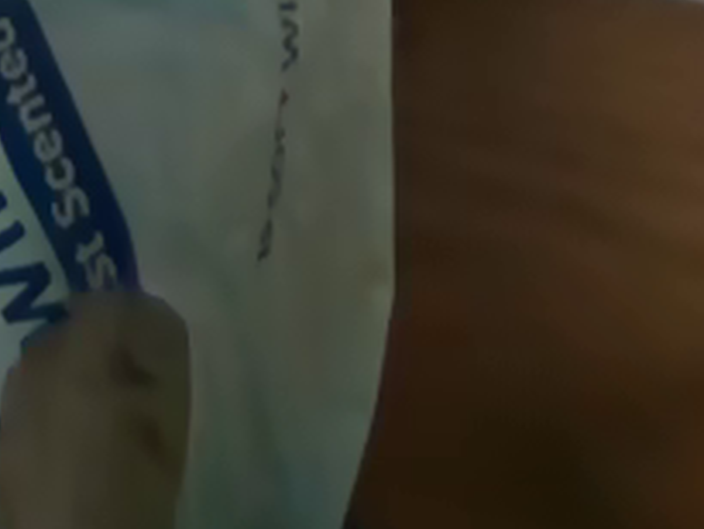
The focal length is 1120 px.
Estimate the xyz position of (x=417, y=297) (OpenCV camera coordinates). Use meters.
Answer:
(0.011, 0.006, 0.222)

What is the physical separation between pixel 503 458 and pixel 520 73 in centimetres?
7.9

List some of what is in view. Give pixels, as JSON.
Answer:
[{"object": "wipes packet", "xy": [66, 166]}]

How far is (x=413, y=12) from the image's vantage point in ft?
0.779

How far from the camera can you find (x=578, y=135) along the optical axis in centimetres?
24.2

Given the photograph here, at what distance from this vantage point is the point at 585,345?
230 millimetres

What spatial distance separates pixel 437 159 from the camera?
0.230 metres

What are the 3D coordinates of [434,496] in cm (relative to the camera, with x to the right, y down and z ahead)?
(1.4, 4.2, 21.3)

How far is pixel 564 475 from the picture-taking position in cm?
22.2

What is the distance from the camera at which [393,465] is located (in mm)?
212

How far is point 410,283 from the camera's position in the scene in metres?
0.222

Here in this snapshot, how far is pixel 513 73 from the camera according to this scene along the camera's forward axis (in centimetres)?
24.1
